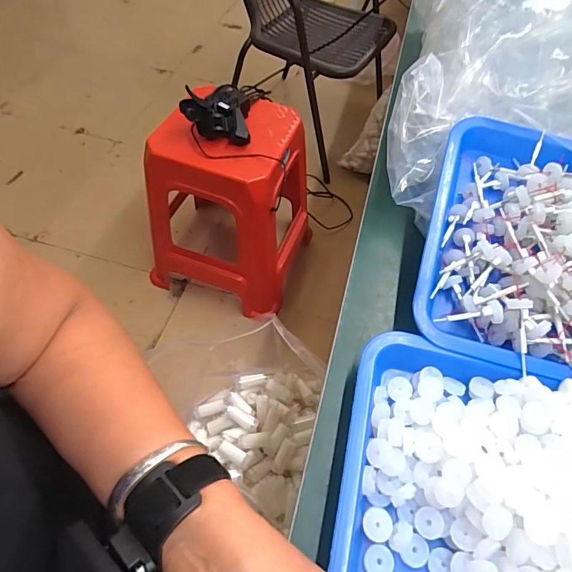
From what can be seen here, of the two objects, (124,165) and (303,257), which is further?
(124,165)

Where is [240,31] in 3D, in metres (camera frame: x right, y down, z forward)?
(-0.242, -1.384, 2.295)

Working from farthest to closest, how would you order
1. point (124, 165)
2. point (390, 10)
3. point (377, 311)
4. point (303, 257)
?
point (390, 10), point (124, 165), point (303, 257), point (377, 311)

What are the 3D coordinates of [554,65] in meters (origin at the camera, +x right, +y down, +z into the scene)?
(0.293, -0.241, 0.444)

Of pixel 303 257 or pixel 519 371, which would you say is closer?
pixel 519 371

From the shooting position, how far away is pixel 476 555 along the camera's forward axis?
0.297 meters

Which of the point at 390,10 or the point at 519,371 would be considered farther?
the point at 390,10

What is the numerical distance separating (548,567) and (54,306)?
368 mm

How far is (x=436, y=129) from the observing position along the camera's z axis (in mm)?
470

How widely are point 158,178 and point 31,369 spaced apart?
30.19 inches

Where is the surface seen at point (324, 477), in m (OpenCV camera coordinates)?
(0.032, 0.151, 0.352)

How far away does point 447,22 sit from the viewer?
559mm

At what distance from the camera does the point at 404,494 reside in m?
0.325

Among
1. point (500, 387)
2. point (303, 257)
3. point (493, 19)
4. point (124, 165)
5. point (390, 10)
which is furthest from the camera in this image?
point (390, 10)

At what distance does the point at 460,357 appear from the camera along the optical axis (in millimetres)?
380

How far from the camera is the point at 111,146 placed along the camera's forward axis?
1.641m

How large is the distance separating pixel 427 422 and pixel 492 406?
57 millimetres

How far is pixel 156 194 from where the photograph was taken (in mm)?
1031

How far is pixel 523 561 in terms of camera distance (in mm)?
284

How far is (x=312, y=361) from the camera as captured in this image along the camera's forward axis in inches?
22.99

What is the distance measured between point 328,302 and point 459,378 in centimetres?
94.8

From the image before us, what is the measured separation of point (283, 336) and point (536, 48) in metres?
0.446

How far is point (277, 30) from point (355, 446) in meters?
1.546
